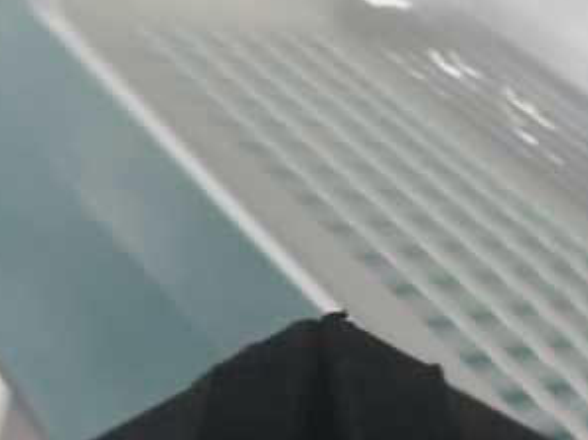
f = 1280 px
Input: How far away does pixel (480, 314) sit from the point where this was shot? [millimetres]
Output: 336 millimeters.
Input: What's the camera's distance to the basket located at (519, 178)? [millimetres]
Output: 408 millimeters.
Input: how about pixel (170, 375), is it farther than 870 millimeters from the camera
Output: No.
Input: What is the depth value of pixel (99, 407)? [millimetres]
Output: 628 millimeters.
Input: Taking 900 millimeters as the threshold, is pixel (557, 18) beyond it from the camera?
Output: No.
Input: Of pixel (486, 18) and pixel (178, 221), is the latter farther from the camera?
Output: Yes.
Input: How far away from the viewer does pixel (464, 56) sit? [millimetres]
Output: 440 millimeters.
